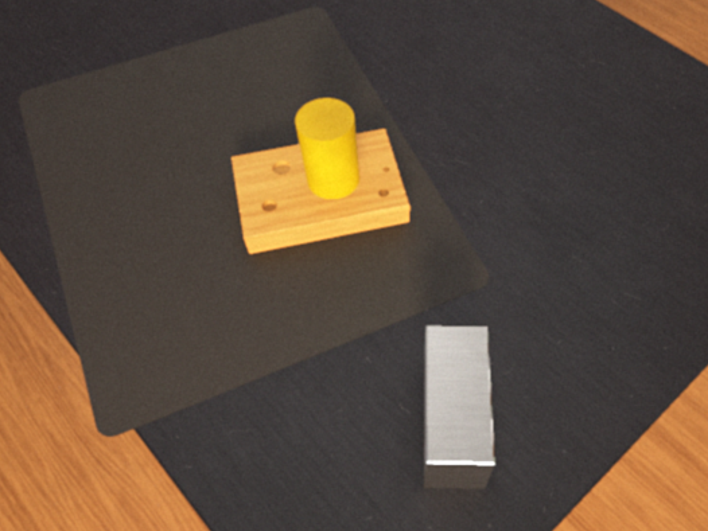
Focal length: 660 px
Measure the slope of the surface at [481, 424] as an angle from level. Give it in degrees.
~0°
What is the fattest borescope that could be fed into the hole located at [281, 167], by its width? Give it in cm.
~1.4 centimetres
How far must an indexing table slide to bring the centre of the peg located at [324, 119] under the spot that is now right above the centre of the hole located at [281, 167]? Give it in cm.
~4.0 centimetres
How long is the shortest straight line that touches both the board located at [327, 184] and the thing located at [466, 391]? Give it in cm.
~11.2 centimetres
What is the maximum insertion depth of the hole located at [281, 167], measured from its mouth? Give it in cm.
~0.4 centimetres
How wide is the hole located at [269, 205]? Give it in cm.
~1.1 centimetres
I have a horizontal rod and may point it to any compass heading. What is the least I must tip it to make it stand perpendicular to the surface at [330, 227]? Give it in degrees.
~1°
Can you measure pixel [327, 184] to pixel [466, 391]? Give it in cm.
~18.4 centimetres
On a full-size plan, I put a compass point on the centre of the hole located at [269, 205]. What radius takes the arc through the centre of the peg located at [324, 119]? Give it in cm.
~5.1 centimetres
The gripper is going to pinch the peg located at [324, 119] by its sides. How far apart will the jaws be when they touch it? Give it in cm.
~3.8 centimetres
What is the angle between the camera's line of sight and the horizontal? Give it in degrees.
~56°
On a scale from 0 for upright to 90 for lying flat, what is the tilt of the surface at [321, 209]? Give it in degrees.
~90°
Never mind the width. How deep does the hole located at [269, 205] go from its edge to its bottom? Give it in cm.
~0.5 centimetres
